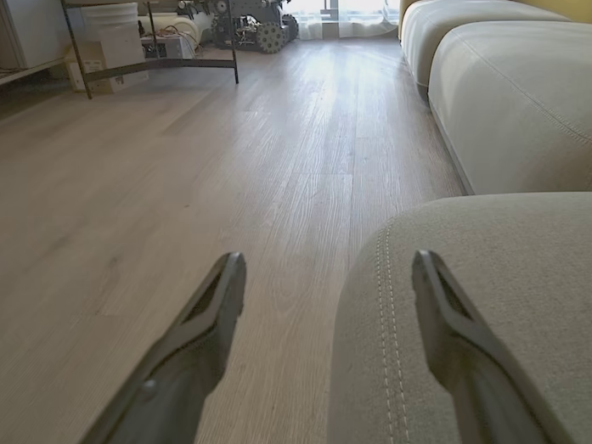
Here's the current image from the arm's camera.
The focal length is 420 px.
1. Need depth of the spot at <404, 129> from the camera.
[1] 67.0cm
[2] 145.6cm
2
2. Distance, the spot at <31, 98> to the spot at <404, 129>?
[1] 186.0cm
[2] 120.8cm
1
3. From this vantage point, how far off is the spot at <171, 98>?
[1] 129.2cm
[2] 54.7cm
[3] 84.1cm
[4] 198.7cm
4
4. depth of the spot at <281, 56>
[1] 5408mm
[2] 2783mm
2
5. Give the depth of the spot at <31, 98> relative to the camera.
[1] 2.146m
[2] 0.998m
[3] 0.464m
1
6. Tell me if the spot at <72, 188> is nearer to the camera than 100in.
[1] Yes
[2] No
1
